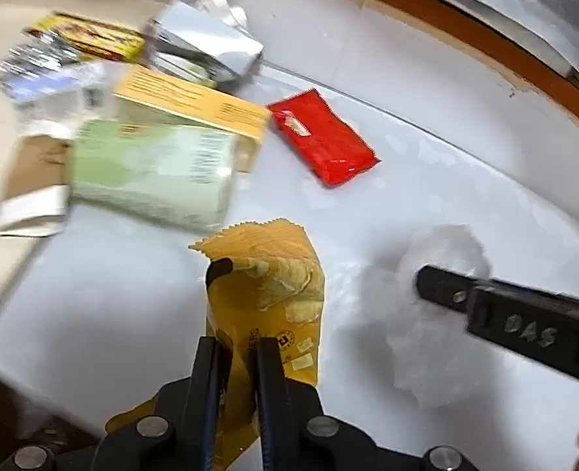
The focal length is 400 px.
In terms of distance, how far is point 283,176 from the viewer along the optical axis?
343 mm

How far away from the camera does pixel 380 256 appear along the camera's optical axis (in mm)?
323

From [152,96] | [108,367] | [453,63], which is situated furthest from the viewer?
[453,63]

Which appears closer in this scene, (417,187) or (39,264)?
(39,264)

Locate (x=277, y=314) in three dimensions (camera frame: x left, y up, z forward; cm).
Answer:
(0.3, -2.4, 12.0)

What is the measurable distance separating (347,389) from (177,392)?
182 mm

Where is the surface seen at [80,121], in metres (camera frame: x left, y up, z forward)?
(0.185, 0.104, 0.314)

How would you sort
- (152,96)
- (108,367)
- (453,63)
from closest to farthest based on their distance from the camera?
(108,367)
(152,96)
(453,63)

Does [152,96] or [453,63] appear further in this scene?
[453,63]

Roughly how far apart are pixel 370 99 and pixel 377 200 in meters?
0.153

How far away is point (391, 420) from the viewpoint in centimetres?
24.4

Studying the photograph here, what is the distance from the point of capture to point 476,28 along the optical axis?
34.4 cm

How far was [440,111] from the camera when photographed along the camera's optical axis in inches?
17.00

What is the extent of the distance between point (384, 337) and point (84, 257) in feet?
0.719

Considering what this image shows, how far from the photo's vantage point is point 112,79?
0.308 m

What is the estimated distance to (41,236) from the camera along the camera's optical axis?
241 millimetres

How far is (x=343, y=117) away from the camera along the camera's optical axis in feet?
1.401

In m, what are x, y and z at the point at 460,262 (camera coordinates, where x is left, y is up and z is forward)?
(-0.107, -0.016, 0.234)

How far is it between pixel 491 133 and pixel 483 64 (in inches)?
3.51

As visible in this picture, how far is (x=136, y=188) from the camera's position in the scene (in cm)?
23.6

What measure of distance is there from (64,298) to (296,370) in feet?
0.568

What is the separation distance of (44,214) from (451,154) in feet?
1.427

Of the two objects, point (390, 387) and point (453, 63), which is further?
point (453, 63)
